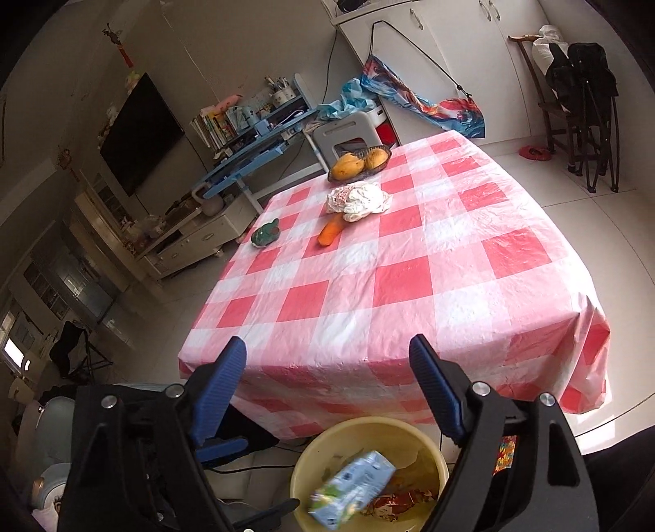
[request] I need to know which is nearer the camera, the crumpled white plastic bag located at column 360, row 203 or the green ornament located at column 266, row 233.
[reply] The crumpled white plastic bag
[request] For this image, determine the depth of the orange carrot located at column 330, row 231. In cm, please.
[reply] 34.0 cm
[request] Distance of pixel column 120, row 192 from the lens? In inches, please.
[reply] 80.7 in
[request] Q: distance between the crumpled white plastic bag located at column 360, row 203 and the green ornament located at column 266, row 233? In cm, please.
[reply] 18.2 cm
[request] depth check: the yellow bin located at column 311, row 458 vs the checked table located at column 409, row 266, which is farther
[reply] The yellow bin
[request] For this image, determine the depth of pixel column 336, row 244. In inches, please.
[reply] 13.0 in
